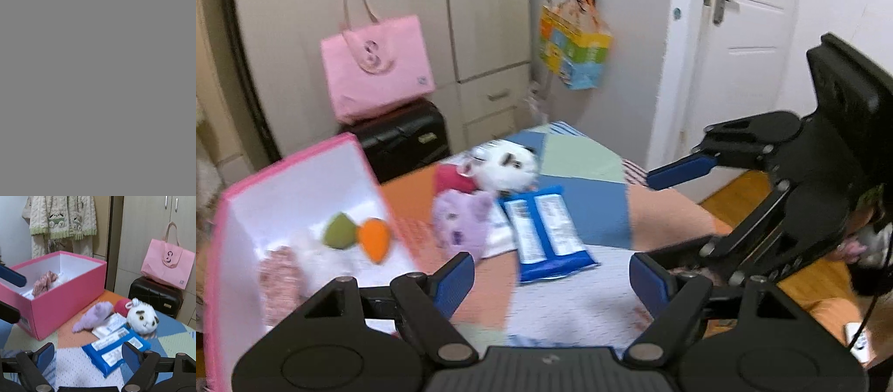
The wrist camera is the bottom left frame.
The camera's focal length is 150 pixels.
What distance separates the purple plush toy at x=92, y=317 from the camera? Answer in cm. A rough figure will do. 32
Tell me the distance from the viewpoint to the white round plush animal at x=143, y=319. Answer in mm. 319
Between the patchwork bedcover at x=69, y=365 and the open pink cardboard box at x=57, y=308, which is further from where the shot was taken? open pink cardboard box
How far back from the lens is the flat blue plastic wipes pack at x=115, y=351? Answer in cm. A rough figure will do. 29
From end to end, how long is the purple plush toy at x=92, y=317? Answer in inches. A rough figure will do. 4
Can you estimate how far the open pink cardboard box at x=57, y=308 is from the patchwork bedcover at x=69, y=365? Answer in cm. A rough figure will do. 12
